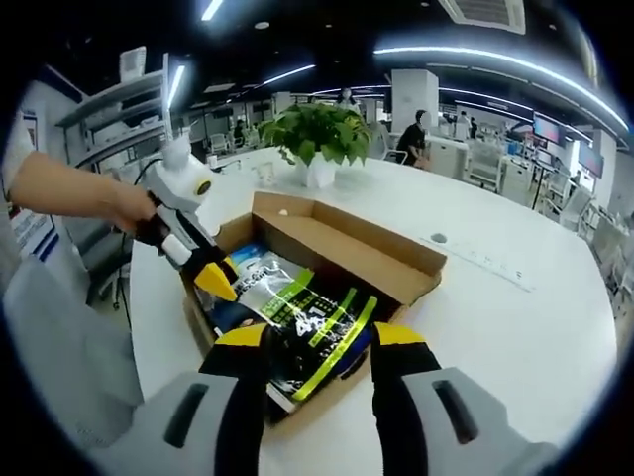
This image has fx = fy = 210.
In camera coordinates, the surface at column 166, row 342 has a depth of 218 millimetres.
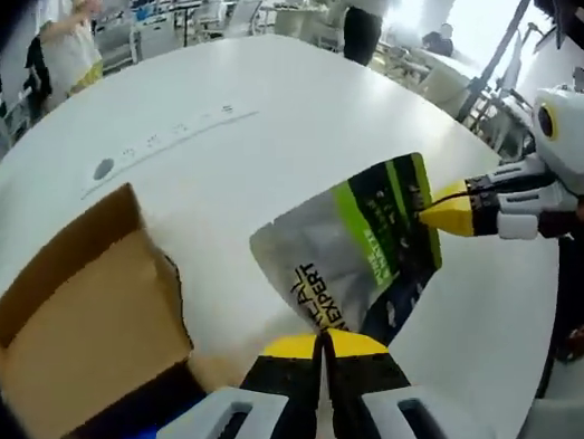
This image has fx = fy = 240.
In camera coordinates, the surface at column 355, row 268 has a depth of 134 millimetres.
